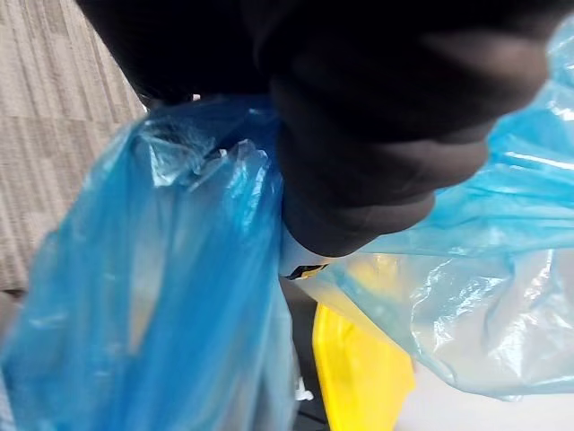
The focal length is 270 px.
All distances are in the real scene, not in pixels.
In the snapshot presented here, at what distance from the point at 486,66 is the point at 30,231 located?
2.137ft

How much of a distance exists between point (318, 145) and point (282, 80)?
1.5 centimetres

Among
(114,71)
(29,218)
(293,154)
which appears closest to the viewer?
(293,154)

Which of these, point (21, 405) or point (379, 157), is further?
point (21, 405)

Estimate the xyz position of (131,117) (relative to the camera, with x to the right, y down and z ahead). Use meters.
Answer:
(-0.369, -0.244, 0.620)

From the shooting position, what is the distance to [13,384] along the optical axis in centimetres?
12.6

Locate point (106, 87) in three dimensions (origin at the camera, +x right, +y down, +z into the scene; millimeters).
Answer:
(-406, -297, 590)

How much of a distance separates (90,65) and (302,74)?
2.434ft

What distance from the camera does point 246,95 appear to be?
88 mm

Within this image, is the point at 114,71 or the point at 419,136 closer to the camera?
the point at 419,136

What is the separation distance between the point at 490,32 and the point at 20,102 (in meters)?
0.706

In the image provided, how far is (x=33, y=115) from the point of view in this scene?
0.494 metres

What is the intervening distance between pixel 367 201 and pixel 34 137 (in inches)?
26.07

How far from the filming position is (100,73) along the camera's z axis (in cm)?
58.2

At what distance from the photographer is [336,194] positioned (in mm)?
71

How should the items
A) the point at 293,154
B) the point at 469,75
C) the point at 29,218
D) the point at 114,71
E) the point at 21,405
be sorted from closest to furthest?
1. the point at 469,75
2. the point at 293,154
3. the point at 21,405
4. the point at 29,218
5. the point at 114,71

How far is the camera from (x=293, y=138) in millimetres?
67

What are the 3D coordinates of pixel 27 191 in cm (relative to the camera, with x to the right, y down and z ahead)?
(-46.8, -5.8, 47.6)

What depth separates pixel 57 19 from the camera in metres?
0.535

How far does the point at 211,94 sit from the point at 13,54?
67.3 cm

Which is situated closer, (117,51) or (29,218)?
(117,51)

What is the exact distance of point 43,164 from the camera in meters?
0.497

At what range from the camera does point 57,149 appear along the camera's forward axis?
515 millimetres
